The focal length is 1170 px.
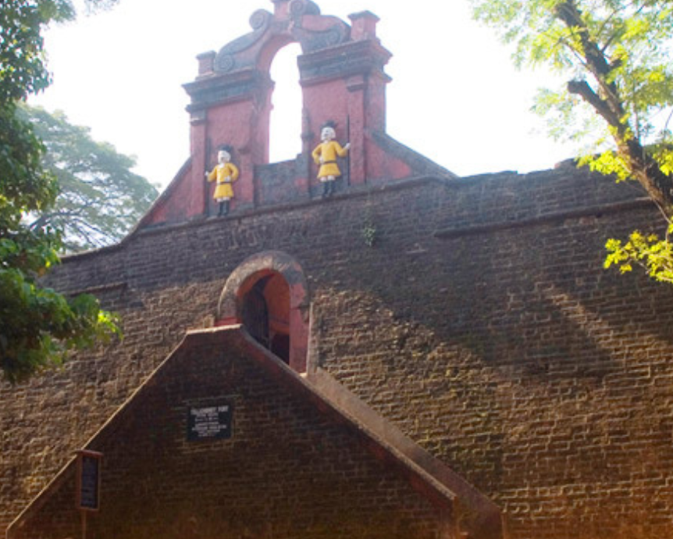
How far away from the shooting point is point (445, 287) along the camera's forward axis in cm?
1335

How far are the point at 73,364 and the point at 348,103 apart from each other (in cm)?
498

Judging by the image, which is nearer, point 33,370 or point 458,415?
point 33,370

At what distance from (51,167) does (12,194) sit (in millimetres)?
17732

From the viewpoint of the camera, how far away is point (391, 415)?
13143mm

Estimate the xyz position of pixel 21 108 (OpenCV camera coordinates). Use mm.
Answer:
(-7382, -3778, 27309)

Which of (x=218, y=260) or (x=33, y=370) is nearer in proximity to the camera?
(x=33, y=370)

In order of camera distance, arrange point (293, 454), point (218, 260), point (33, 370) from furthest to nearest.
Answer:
point (218, 260) > point (293, 454) > point (33, 370)

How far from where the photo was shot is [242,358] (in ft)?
40.8

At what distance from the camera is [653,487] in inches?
457

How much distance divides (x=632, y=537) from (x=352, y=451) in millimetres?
2895

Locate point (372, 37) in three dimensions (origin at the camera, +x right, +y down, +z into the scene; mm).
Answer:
(463, -2951, 14902)

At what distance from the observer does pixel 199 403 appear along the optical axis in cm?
1247

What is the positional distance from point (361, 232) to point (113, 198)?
15.5 metres

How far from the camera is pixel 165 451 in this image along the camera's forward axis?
12.4 m

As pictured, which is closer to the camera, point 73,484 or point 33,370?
point 33,370

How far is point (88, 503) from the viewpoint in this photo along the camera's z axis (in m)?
10.5

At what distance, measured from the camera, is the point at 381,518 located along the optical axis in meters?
11.2

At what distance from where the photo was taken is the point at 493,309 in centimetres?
1300

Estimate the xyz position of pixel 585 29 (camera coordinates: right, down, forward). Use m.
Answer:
(2.27, -2.19, 10.69)

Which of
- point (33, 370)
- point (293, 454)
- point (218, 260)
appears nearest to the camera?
point (33, 370)

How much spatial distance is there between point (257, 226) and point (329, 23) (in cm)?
286

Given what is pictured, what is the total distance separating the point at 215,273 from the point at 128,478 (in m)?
3.41
